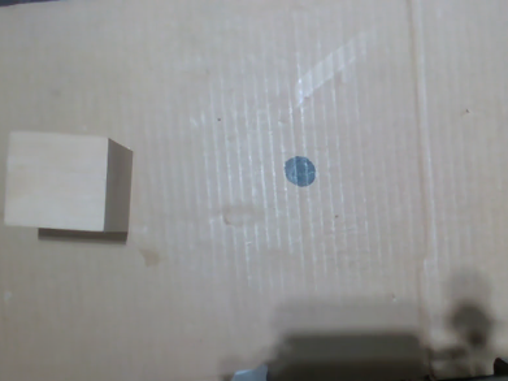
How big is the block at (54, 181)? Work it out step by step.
Real size ≈ 7.8 cm
Opposite edges: (7, 178), (130, 186)
Apparent size = √((130 − 7)² + (186 − 178)²) = 123 px
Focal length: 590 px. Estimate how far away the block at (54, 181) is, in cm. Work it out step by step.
Depth = focal length × real size / apparent size = 590 × 7.8 / 123 = 37.4 cm
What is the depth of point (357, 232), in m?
0.416
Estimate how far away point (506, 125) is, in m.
0.413
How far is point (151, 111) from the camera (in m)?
0.416
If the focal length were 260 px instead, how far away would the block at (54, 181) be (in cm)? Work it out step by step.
Depth = focal length × real size / apparent size = 260 × 7.8 / 123 = 16.5 cm
